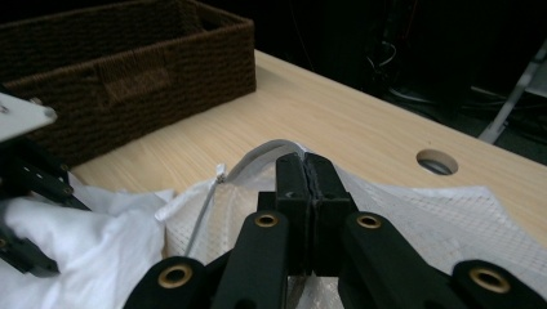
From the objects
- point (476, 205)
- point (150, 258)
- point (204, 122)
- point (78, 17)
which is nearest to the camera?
point (150, 258)

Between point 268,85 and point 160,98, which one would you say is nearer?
point 160,98

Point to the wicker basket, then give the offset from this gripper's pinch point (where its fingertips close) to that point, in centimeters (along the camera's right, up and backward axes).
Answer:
(129, 63), offset (-18.6, 11.9, -23.3)

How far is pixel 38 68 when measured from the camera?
0.478m

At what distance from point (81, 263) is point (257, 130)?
269 mm

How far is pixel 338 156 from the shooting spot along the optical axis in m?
0.368

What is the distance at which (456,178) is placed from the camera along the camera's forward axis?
335 millimetres

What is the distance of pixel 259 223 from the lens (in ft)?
0.231

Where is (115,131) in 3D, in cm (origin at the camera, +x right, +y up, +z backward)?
(-21.4, 3.0, -37.9)

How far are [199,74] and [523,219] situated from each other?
431 millimetres

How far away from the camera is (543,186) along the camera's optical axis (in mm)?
321

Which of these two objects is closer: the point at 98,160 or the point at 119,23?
the point at 98,160

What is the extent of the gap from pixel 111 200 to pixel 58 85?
143mm

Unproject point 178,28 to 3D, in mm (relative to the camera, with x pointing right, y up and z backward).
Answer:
(-197, 262, -582)

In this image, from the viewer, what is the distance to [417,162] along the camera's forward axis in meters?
0.357

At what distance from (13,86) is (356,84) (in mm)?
1393

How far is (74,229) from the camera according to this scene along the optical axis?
20.8cm

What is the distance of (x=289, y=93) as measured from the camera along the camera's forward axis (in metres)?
0.491
